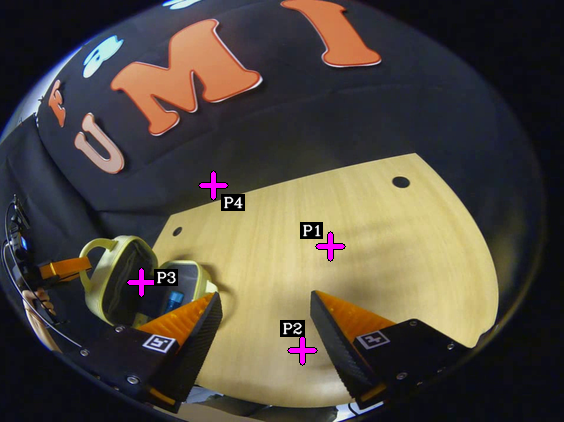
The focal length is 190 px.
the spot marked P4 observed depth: 64.3 cm
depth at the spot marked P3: 39.0 cm
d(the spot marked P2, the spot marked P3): 47.1 cm
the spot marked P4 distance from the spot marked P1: 46.0 cm
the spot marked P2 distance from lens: 27.7 cm
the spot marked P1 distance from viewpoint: 44.3 cm
